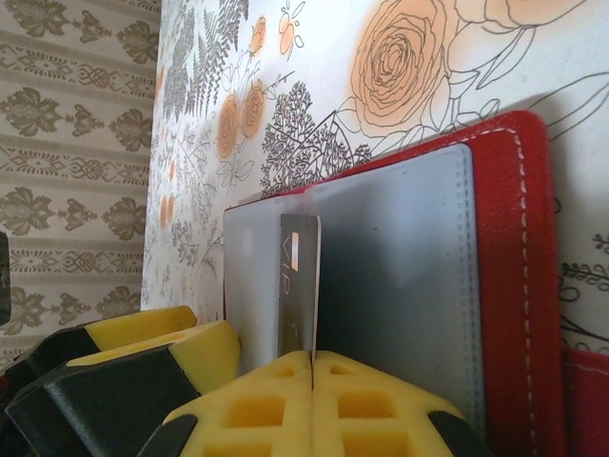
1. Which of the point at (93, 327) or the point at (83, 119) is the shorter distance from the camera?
Closer: the point at (93, 327)
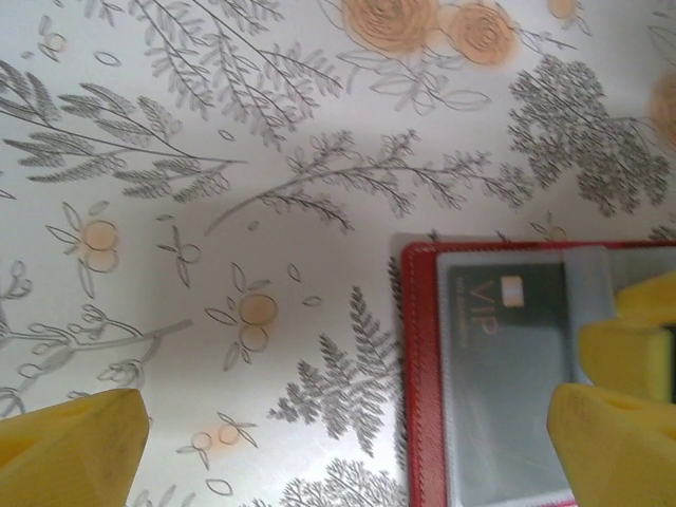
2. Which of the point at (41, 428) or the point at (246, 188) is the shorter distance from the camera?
Closer: the point at (41, 428)
